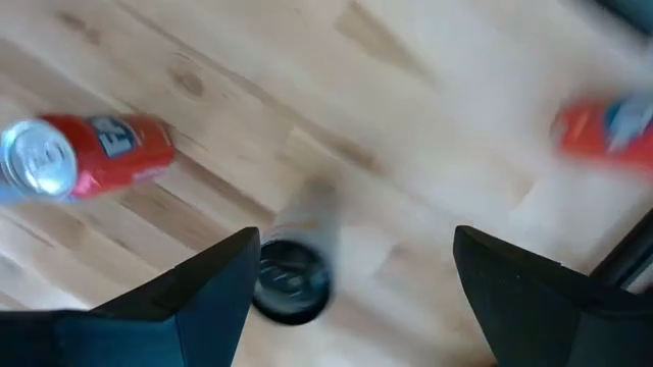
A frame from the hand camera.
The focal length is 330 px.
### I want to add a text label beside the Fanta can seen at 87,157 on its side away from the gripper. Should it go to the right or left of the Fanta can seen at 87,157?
Left.

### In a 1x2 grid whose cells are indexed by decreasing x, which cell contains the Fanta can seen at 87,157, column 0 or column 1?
Column 1.

